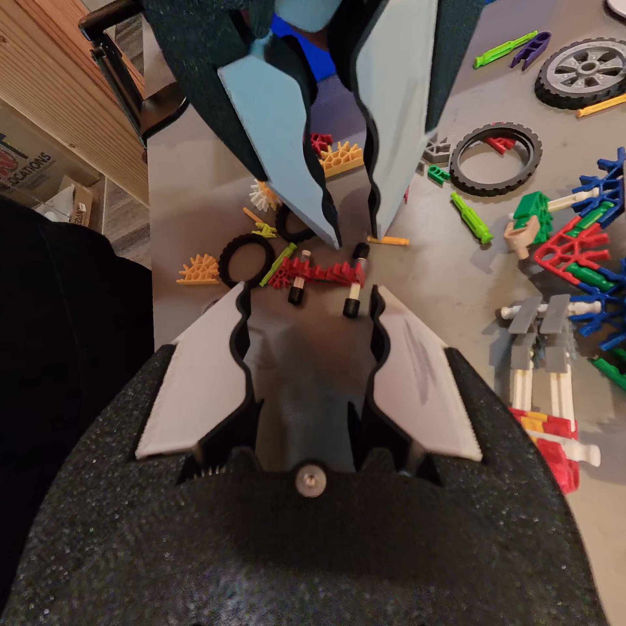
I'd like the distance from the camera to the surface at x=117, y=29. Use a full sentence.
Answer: Measured from the camera, the surface at x=117, y=29 is 289.3 cm away.
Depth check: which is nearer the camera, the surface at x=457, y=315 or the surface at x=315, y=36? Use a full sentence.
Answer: Of the surface at x=457, y=315 and the surface at x=315, y=36, nearest the camera position is the surface at x=315, y=36.
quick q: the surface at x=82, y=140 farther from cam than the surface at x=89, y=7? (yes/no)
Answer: no
